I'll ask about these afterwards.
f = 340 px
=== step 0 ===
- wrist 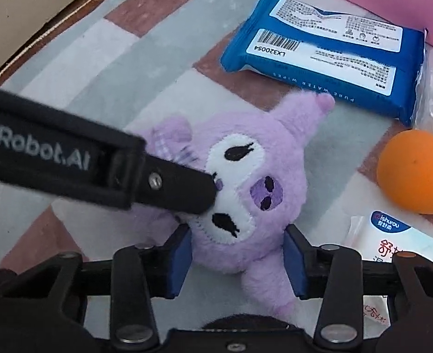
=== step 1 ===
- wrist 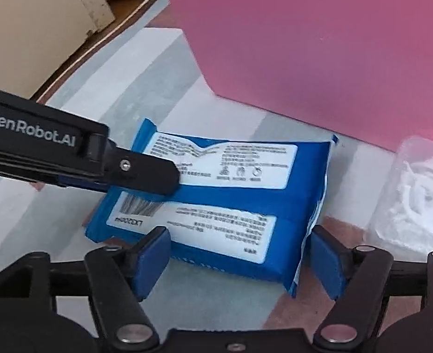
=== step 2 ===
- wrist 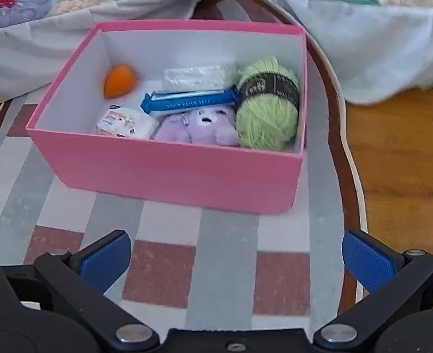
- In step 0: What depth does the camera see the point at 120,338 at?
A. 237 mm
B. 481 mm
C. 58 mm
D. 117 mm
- C.
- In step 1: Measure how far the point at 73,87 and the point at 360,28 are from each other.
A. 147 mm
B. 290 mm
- B.
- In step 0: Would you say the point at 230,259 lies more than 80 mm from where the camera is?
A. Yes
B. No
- A.
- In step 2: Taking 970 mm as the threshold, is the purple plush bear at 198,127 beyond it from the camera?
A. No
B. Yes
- A.
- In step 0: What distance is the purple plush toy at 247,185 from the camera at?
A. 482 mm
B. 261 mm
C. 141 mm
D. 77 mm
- C.
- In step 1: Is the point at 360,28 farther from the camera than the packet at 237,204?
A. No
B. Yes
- A.
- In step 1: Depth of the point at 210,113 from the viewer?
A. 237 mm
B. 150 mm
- A.
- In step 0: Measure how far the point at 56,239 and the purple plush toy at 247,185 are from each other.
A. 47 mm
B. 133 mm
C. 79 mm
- B.
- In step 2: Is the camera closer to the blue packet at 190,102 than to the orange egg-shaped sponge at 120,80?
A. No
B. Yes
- B.
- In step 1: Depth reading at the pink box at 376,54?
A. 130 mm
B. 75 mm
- A.
